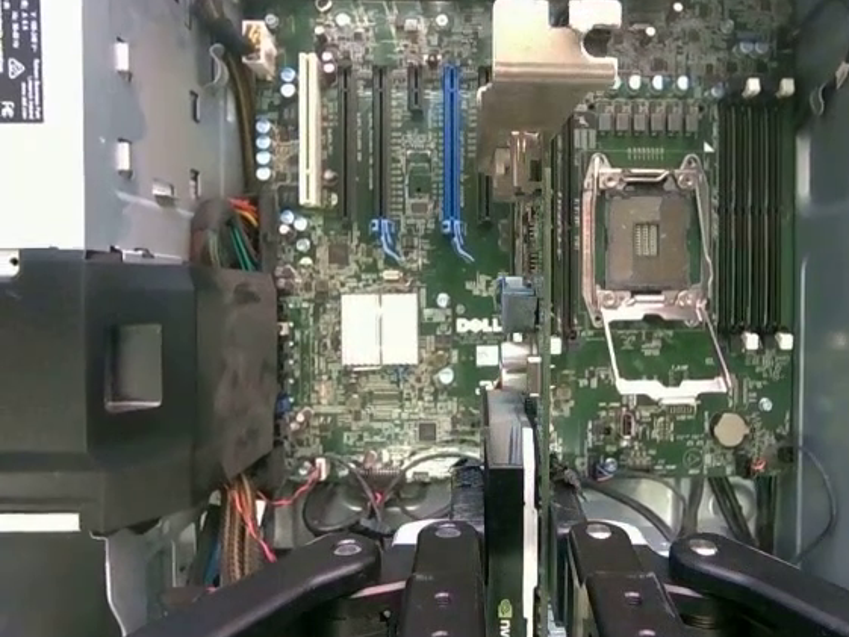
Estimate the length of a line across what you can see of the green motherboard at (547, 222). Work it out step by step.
Physical size ≈ 31.2 cm
Edges: (266, 224), (792, 222)
Apparent size = √((792 - 266)² + (224 - 222)²) = 526 px
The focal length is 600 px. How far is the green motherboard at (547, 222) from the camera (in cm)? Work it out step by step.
Distance = focal length · physical size / apparent size = 600 · 31.2 / 526 = 35.6 cm
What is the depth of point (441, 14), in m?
0.351
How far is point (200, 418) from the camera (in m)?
0.241
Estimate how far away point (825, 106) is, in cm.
33.3
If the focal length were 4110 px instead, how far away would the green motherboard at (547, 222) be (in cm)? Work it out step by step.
Distance = focal length · physical size / apparent size = 4110 · 31.2 / 526 = 243.8 cm
